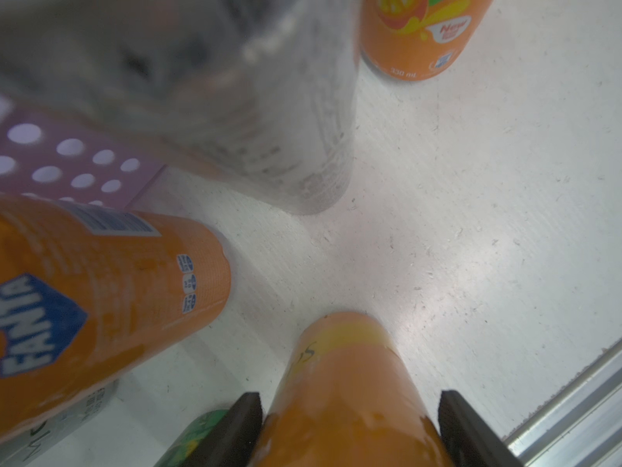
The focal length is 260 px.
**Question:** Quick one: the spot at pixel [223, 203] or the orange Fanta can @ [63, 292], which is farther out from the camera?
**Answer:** The spot at pixel [223, 203]

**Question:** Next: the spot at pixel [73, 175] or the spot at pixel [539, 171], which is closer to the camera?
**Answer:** The spot at pixel [73, 175]

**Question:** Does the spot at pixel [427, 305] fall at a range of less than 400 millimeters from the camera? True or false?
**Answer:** True

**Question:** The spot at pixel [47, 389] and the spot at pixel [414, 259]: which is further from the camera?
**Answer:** The spot at pixel [414, 259]

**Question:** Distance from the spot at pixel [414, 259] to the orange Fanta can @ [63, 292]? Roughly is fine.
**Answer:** 152 millimeters

